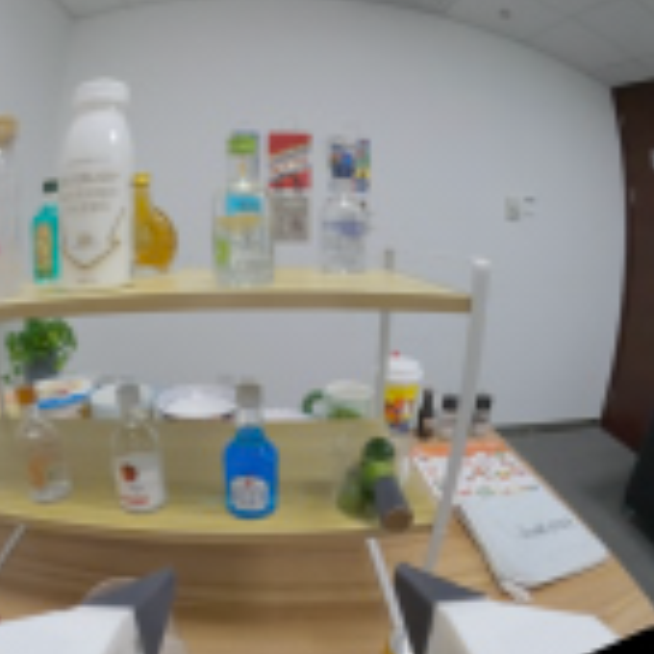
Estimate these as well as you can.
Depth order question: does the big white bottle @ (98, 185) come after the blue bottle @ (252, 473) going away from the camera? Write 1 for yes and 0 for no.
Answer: 0
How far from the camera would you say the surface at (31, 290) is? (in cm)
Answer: About 26.5 cm.
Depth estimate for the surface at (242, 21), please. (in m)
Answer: About 1.747 m.
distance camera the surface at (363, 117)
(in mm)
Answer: About 1955 mm.
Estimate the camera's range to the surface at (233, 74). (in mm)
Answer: About 1811 mm.
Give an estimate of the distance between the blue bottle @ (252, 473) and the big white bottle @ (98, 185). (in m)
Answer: About 0.218 m.
